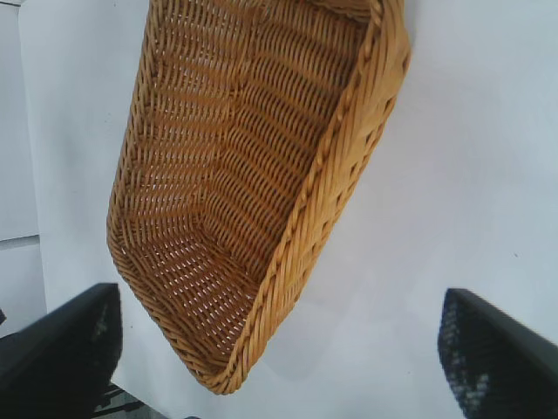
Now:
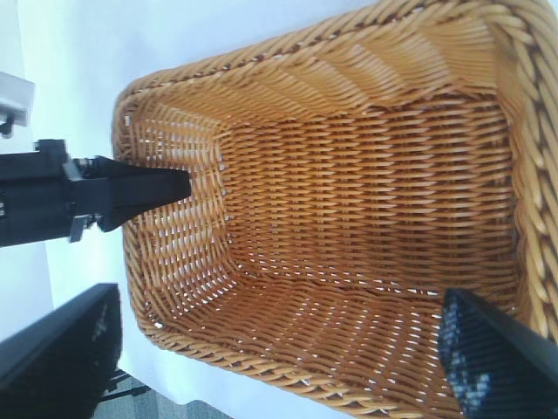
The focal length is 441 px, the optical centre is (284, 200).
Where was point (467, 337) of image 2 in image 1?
on the gripper
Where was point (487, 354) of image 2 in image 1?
on the gripper
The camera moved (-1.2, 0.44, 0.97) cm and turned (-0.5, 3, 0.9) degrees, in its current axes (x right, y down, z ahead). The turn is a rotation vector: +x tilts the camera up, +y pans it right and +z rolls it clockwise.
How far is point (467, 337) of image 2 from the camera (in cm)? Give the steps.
In image 1: it moves with the camera, so can't triangulate
Depth ≈ 10.6 cm
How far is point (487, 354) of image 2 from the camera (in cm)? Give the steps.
In image 1: it moves with the camera, so can't triangulate
Depth ≈ 9.8 cm
